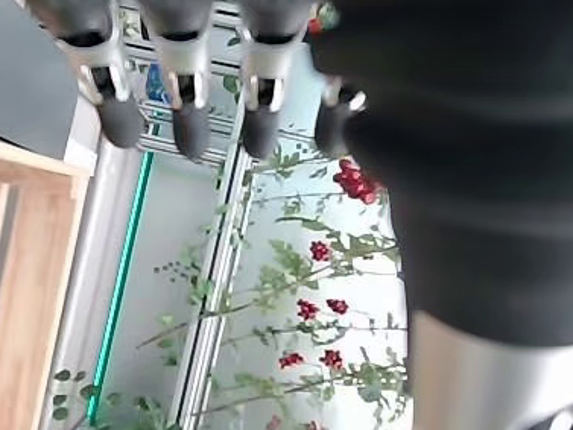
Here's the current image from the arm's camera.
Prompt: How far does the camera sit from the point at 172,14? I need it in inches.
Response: 4.6

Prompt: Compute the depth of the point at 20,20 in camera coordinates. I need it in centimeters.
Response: 50.6

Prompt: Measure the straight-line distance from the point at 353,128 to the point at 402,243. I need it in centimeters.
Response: 1.8

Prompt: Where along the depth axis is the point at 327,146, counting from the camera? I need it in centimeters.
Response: 15.1

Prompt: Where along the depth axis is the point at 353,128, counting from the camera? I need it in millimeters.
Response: 71

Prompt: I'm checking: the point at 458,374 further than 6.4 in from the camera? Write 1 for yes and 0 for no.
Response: 0

